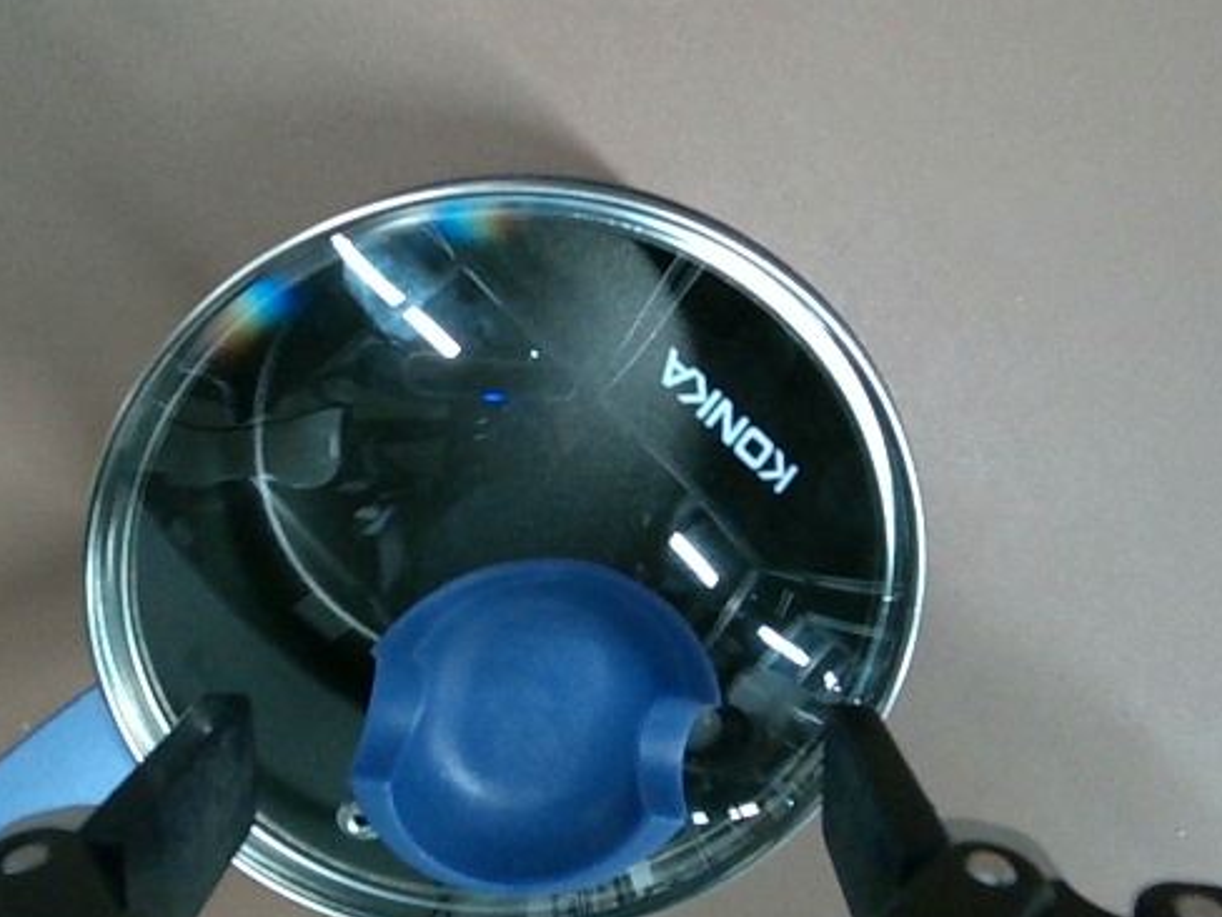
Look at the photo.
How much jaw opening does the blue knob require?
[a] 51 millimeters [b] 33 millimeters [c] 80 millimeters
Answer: [a] 51 millimeters
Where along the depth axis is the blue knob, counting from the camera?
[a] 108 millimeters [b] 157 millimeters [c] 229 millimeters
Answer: [b] 157 millimeters
